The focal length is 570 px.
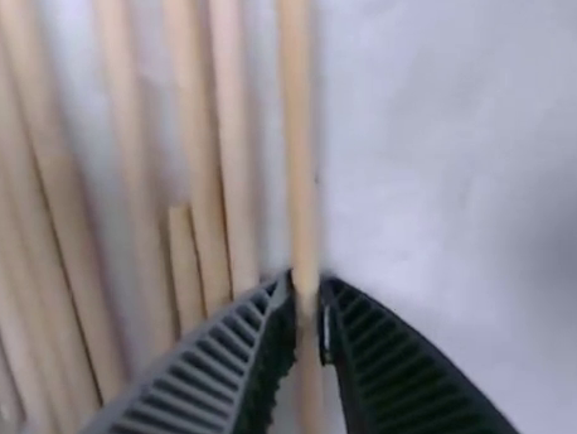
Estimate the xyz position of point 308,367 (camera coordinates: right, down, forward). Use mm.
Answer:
(6, 43, 165)

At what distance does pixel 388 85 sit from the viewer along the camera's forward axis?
103 mm

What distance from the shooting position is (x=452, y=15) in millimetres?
96

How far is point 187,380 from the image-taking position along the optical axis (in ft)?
0.396

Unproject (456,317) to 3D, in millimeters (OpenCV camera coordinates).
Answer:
(38, 23, 129)

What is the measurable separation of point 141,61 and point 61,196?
3.9 cm

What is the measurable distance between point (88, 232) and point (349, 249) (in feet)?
0.214

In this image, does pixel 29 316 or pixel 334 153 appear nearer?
pixel 334 153

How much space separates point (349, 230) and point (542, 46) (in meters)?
0.052

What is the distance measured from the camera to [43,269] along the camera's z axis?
14.8 centimetres

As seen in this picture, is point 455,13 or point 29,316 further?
point 29,316

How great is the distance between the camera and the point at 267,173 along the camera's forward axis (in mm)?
119

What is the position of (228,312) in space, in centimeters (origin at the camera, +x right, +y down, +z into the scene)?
(-1.4, 2.3, 13.9)

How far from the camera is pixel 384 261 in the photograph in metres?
0.124

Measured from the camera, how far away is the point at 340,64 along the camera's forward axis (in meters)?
0.102

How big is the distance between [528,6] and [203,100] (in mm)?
67

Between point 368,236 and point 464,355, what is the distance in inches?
1.55

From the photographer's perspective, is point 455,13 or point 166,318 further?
point 166,318

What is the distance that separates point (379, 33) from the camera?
0.099 meters

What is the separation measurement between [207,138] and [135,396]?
53 mm

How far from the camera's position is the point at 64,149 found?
0.446 ft
